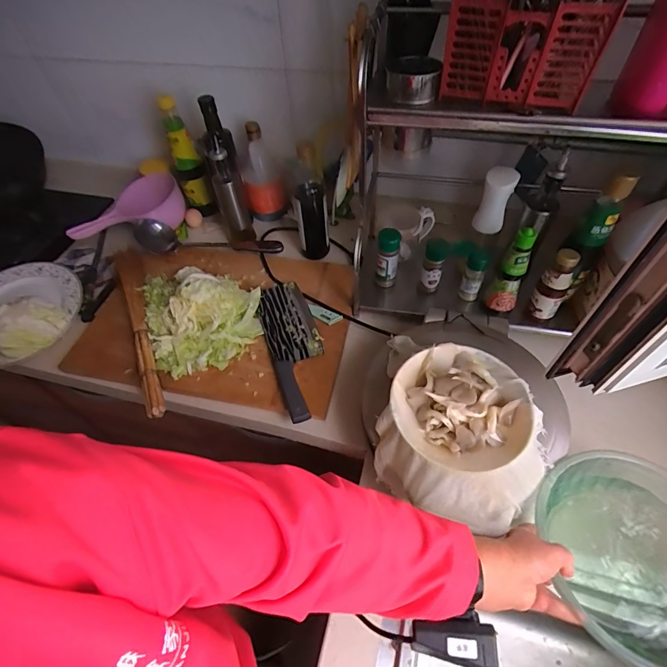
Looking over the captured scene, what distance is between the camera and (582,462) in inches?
19.15

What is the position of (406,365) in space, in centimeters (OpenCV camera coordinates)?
(10.0, 4.4, 52.9)

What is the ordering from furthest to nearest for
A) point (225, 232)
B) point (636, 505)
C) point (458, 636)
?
point (225, 232) → point (636, 505) → point (458, 636)

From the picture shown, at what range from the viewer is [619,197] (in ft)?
1.803

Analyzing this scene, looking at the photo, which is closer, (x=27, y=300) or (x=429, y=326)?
(x=429, y=326)

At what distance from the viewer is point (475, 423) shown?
0.474 m

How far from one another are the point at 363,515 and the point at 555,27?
1.838ft

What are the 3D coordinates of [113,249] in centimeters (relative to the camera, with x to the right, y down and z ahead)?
(-52.3, -19.9, 91.1)

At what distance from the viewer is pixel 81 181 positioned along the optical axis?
1091 mm

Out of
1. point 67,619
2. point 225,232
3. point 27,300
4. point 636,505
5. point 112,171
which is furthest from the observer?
point 112,171

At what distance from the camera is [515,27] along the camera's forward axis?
1.505 ft

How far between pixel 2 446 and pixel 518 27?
2.061 feet

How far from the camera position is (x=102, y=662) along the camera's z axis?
17.6cm

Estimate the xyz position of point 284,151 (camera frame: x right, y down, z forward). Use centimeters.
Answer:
(-16.1, -59.4, 125.2)

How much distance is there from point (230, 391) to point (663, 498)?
2.060 ft

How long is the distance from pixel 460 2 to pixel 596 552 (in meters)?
0.693

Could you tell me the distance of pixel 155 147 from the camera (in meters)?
1.035

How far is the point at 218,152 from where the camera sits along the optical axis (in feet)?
2.557

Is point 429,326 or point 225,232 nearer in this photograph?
point 429,326

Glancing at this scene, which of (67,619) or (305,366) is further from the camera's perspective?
(305,366)

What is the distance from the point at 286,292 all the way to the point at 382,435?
0.379m

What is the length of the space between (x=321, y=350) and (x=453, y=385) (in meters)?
0.260

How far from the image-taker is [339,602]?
1.018 ft
